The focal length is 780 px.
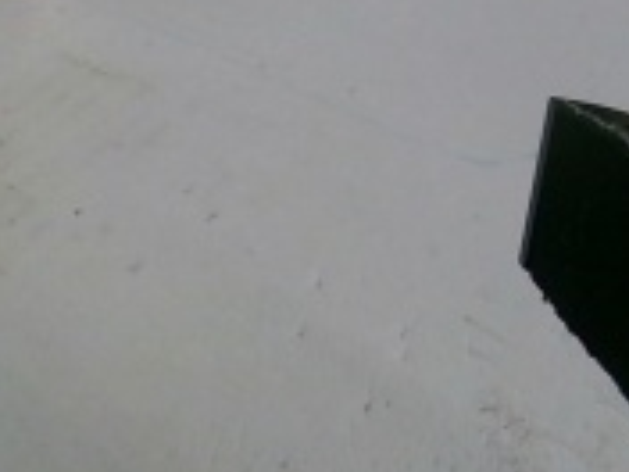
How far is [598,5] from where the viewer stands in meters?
0.37

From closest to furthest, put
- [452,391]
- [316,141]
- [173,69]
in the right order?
[452,391] → [316,141] → [173,69]

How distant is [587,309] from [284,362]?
0.12 metres

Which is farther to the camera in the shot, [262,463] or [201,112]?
[201,112]

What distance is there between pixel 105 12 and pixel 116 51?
0.107 ft

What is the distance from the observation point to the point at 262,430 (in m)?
0.20

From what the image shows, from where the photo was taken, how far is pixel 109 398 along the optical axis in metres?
0.20

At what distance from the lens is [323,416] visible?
207 millimetres

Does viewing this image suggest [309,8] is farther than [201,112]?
Yes

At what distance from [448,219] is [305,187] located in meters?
0.05

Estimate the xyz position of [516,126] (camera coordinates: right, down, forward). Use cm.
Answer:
(7.2, -4.1, 30.0)

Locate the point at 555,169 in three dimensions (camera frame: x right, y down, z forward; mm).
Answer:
(32, -9, 111)

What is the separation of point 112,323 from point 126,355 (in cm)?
1.2

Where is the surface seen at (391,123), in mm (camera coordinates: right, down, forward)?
(27, -42, 295)

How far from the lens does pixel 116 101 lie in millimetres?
290

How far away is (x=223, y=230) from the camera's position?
24.9 centimetres

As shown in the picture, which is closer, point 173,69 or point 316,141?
point 316,141

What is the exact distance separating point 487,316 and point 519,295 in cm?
1.4

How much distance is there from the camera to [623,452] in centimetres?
21.1

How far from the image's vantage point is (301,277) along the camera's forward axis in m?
0.24

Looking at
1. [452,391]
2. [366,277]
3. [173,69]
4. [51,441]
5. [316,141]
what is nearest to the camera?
[51,441]

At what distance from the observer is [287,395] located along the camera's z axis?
0.690 ft

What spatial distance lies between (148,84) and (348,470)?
17.2 centimetres
